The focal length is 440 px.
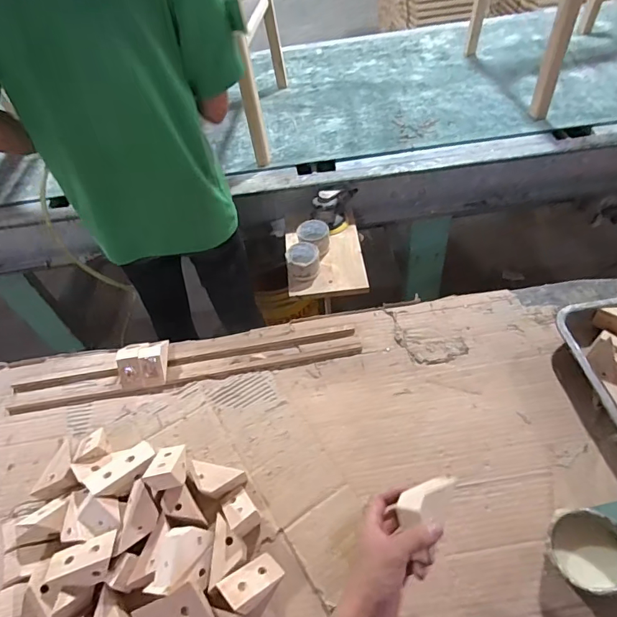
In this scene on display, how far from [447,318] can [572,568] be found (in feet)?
1.24

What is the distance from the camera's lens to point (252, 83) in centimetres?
109.0

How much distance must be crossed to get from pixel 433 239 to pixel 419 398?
2.713 ft

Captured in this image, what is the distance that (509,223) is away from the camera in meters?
1.73

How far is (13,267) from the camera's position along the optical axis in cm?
134.8

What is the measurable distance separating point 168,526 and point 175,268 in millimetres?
728

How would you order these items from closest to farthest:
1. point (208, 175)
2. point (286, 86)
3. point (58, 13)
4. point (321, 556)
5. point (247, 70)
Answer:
point (321, 556) → point (58, 13) → point (208, 175) → point (247, 70) → point (286, 86)

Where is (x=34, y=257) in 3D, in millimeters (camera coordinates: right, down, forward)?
(-828, -153, 1345)

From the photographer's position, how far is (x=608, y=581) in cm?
47.6

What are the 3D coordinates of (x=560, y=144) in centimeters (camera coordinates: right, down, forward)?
(67.2, -43.7, 118.5)

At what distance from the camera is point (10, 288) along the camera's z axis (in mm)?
1405

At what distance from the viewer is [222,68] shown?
789mm

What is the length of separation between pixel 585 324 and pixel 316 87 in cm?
120.9

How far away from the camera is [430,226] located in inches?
53.17

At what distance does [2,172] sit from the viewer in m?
1.38

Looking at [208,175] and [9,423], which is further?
[208,175]

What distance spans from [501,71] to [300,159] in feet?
2.57

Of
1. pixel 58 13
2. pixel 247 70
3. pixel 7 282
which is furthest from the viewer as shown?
pixel 7 282

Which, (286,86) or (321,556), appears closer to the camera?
(321,556)

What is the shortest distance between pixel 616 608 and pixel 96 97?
99.4 cm

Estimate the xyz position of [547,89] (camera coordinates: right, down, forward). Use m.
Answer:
(0.659, -0.604, 1.229)

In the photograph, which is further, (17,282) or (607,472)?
(17,282)

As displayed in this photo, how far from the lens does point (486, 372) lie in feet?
2.21
